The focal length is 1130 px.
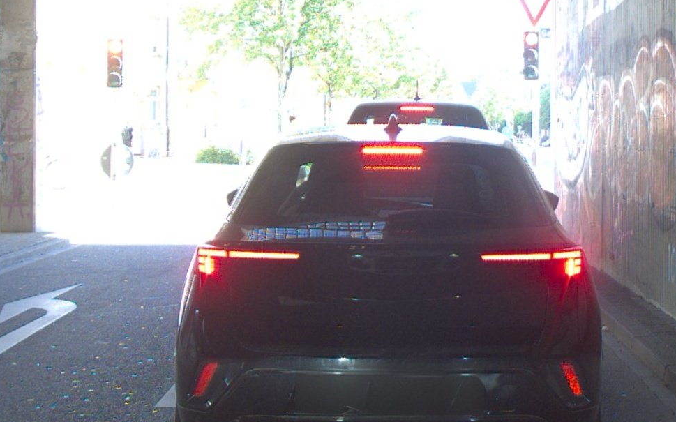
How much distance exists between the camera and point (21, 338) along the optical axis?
845 centimetres

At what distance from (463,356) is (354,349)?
1.34 ft

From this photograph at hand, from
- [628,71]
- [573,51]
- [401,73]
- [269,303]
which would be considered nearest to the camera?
[269,303]

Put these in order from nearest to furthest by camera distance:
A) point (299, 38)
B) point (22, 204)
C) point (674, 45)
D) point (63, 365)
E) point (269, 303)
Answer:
point (269, 303)
point (63, 365)
point (674, 45)
point (22, 204)
point (299, 38)

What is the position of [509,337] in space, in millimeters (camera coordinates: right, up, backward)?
(664, -468, -4358)

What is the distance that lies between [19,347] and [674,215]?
505 centimetres

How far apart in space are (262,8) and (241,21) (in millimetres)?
6582

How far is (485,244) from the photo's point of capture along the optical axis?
169 inches

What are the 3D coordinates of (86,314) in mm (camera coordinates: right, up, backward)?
(-2049, -798, -9549)

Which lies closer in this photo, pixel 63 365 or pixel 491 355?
pixel 491 355

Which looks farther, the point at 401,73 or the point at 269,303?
the point at 401,73

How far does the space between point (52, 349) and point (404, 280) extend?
4525 millimetres

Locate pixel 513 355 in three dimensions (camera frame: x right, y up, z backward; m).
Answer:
(0.66, -0.52, -4.27)

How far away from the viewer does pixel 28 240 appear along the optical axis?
14.9 m

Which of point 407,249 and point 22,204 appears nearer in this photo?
point 407,249

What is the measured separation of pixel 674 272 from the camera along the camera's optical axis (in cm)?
888

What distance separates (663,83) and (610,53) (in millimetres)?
2354

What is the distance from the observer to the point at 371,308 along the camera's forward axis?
4.29m

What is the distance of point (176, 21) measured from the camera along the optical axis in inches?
2433

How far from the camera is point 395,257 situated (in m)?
4.20

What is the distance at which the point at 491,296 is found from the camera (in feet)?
14.1

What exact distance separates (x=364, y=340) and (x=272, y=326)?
37 centimetres

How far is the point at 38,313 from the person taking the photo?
9649 mm
